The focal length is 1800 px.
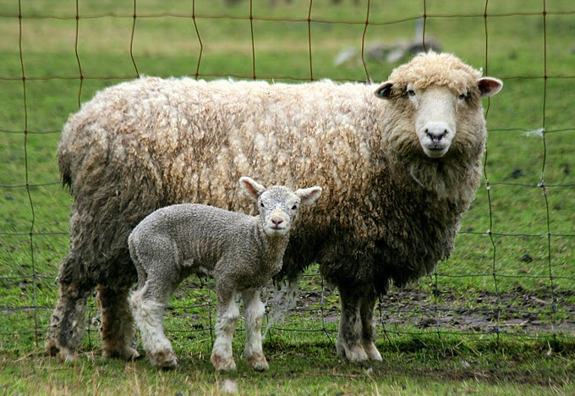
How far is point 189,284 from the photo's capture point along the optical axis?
578 inches

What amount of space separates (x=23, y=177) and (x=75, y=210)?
29.3 ft

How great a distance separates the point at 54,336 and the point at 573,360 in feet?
10.5

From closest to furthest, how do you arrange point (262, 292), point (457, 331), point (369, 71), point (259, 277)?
point (259, 277) < point (457, 331) < point (262, 292) < point (369, 71)

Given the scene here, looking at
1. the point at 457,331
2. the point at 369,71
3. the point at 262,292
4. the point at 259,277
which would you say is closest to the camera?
the point at 259,277

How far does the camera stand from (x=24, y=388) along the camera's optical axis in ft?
30.0

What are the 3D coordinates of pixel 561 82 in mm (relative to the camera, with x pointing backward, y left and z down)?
(-27641, -4213, -1772)

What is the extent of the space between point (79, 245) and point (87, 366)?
3.09ft

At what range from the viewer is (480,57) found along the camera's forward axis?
33.3 meters

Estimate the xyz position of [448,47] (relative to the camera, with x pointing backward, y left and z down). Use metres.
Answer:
(-36.34, -3.25, -3.03)

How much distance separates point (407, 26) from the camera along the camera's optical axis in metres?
43.9

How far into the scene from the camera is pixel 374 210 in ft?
36.4

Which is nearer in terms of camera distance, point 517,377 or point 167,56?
point 517,377

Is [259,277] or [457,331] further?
[457,331]

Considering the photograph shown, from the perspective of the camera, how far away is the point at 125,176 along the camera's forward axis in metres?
11.0

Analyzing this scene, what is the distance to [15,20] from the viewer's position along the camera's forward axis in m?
42.5

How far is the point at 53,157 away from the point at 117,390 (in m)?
12.9

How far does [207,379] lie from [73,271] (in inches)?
65.2

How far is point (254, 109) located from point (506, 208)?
7.30 m

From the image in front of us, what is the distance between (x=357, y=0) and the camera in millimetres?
53656

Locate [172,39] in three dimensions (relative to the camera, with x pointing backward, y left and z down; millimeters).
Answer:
(-39906, 2559, -3515)

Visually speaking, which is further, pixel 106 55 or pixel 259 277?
pixel 106 55

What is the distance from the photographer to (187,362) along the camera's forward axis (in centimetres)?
1091
